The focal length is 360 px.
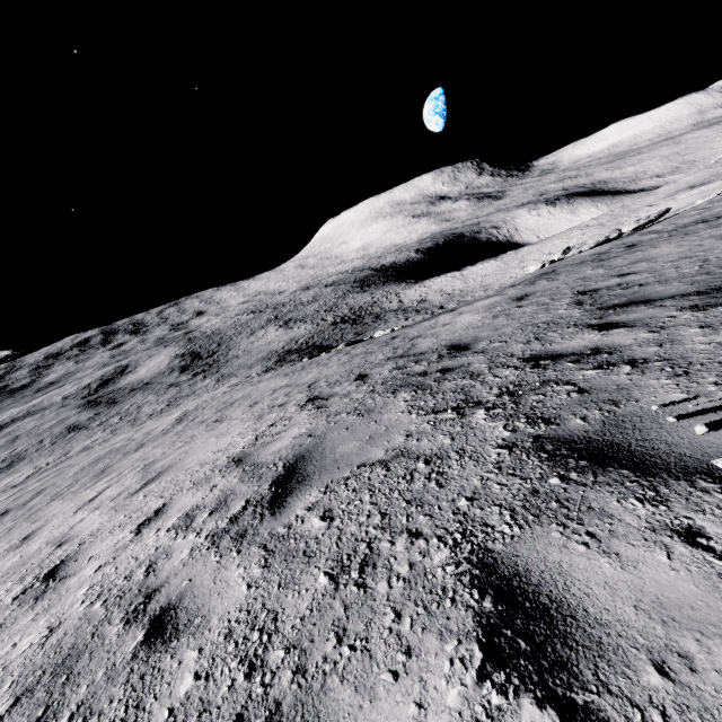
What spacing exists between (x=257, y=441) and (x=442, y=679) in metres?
4.59

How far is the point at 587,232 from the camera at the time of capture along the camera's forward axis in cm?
4119

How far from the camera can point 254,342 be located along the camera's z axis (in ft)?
215

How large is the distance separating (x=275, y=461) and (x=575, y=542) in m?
3.13

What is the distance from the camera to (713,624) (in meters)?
1.11

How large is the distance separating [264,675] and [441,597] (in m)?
0.82

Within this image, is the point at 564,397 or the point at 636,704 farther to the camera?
the point at 564,397

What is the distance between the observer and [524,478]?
2113 mm

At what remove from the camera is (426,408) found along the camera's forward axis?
12.8ft

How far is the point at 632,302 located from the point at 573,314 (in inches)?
30.3

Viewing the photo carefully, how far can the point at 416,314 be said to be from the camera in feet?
148

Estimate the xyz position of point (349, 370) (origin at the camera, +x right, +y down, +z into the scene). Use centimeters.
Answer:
(-28, 23, 866)

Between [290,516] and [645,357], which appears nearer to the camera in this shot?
[290,516]

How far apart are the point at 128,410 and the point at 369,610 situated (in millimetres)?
49599

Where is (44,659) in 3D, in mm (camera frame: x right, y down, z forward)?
(-2017, 1902, 2301)

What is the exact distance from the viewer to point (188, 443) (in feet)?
26.8

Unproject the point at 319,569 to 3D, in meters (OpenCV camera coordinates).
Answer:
(-0.23, 1.18, 2.04)

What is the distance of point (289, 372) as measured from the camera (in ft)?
47.5

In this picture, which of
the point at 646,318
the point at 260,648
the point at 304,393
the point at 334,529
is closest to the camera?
the point at 260,648

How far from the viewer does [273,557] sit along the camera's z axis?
2.31 meters

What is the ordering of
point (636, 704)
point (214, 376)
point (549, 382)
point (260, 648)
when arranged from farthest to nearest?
point (214, 376) → point (549, 382) → point (260, 648) → point (636, 704)

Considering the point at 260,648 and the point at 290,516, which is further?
the point at 290,516

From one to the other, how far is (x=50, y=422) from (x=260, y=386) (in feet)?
180
